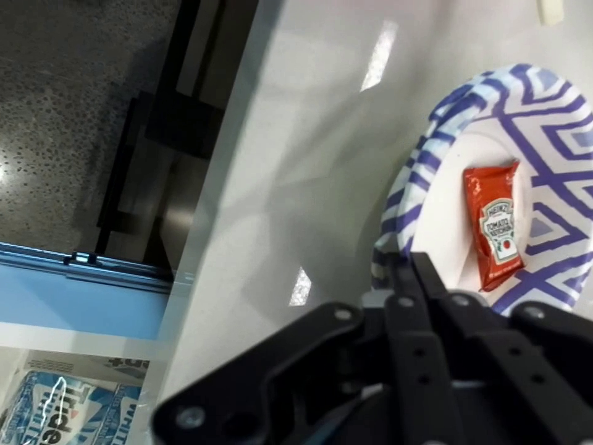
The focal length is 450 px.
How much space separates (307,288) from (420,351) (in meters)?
0.118

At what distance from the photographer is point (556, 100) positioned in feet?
0.605

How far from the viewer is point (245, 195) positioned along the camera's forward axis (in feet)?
0.630

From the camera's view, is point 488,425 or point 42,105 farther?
point 42,105

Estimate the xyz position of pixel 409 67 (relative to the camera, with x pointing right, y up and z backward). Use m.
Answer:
(0.051, 0.070, -0.204)

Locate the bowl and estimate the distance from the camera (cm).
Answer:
[572, 142], 19.9 cm

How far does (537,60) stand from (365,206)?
0.120 metres

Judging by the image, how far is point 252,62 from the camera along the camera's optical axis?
19.4cm

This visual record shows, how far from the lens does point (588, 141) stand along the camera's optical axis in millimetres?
195

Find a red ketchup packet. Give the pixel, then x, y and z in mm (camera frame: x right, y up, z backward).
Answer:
[493,228], at (100, -3, -224)

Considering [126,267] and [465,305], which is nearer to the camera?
[465,305]

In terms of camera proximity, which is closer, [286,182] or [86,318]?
[286,182]

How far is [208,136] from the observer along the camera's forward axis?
288 mm

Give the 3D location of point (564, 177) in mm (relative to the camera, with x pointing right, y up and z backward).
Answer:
(129, 22, -211)

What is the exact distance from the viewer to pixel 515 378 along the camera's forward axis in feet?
0.282

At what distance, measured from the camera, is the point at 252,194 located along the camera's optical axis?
193mm

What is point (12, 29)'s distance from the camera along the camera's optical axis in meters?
0.859

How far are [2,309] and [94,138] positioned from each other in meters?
0.775

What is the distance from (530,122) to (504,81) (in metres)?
0.040
